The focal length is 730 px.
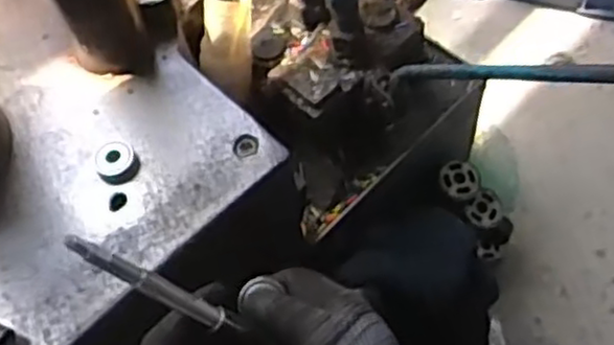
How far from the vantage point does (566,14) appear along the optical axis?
112.6cm

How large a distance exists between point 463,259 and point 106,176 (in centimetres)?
37.4

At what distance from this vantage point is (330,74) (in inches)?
27.22

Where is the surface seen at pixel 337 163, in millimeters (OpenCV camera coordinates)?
(31, -11, 747)

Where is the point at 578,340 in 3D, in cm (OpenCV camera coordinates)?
(32.5, 19.8, 89.9)

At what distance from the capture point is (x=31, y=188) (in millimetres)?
558

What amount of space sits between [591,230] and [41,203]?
0.712 metres

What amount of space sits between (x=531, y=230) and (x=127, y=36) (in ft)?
2.088

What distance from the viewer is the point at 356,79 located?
27.59 inches

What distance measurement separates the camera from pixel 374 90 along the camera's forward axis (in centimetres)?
69.7

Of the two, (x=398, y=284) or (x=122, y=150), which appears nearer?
(x=122, y=150)

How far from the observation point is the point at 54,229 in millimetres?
541

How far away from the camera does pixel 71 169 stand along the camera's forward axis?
56.3cm

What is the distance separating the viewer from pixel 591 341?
894 mm

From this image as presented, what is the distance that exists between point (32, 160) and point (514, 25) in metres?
0.806

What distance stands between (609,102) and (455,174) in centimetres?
29.3

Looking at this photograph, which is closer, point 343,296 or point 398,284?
point 343,296

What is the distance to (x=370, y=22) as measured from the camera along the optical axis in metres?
0.719

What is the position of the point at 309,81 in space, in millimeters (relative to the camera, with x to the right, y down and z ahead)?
(2, -88, 689)

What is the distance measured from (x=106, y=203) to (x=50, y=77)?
13.4 cm

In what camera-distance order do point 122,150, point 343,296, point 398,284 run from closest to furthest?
point 343,296
point 122,150
point 398,284

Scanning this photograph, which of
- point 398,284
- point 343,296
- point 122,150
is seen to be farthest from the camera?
point 398,284

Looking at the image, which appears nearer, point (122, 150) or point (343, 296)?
point (343, 296)
